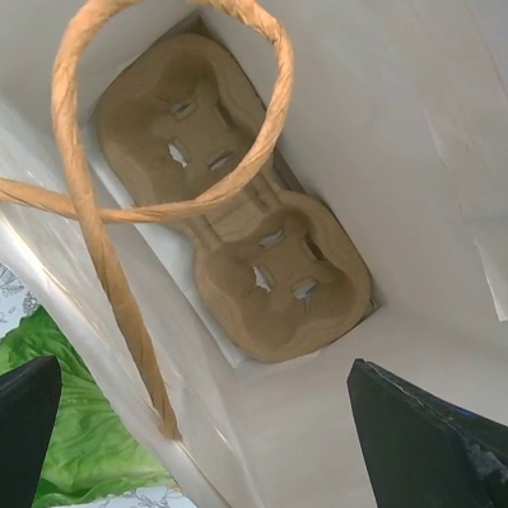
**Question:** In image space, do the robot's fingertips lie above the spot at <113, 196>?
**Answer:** no

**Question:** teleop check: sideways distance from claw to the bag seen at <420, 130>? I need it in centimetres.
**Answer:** right: 6.9 centimetres

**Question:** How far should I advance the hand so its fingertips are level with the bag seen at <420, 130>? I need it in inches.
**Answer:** 2.6 inches

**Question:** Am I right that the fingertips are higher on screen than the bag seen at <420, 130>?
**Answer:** no

